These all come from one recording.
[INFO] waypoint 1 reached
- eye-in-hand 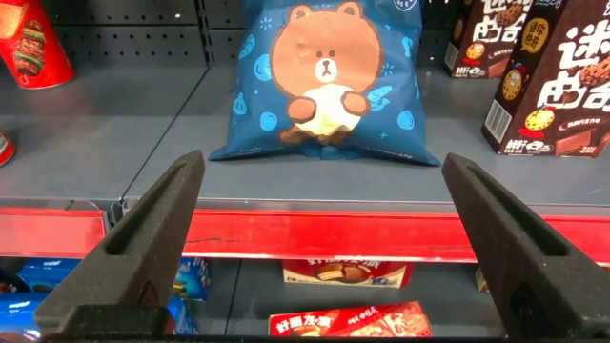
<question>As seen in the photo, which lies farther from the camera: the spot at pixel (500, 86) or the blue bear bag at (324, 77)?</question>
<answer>the spot at pixel (500, 86)</answer>
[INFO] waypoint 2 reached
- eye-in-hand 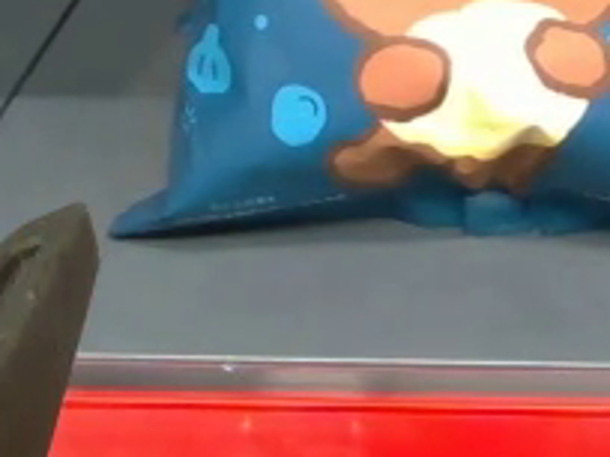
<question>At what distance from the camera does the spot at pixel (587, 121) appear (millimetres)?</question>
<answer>around 236 mm</answer>
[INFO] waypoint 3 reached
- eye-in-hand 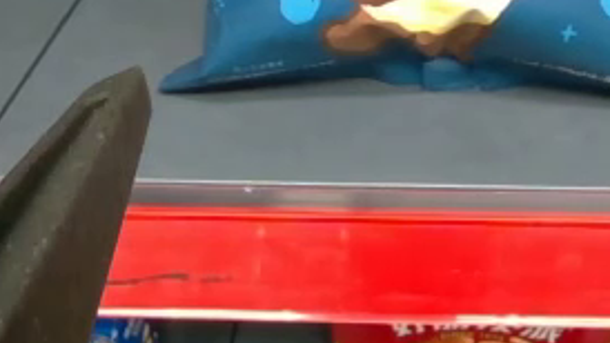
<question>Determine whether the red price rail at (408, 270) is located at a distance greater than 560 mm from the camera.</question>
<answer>no</answer>
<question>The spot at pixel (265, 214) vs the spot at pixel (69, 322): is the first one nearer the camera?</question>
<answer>no</answer>
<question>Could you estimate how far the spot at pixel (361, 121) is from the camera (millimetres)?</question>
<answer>around 268 mm</answer>
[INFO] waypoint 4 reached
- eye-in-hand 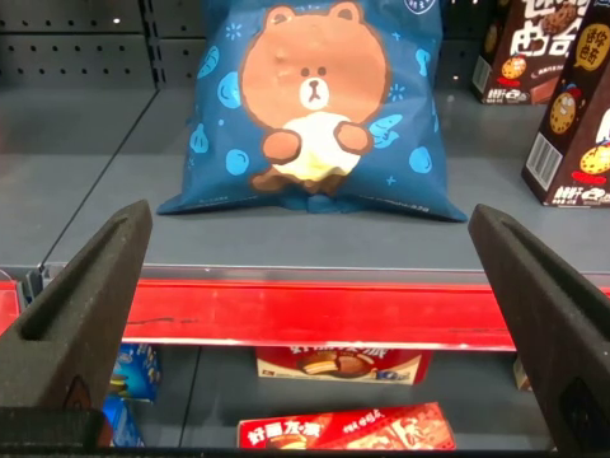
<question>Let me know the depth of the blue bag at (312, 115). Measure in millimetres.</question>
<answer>around 238 mm</answer>
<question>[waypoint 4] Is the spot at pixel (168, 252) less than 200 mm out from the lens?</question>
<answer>no</answer>
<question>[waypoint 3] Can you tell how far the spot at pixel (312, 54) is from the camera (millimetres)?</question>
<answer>around 258 mm</answer>
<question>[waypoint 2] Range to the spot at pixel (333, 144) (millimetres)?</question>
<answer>around 250 mm</answer>
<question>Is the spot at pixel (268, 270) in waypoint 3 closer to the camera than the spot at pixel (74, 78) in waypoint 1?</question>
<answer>yes</answer>
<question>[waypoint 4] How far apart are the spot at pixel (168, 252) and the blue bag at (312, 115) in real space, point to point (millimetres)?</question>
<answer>around 119 mm</answer>
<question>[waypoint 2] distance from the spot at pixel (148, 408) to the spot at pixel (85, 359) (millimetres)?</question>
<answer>around 21 mm</answer>
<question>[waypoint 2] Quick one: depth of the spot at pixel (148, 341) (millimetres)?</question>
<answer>around 255 mm</answer>
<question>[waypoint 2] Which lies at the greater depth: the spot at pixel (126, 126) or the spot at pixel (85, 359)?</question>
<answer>the spot at pixel (126, 126)</answer>
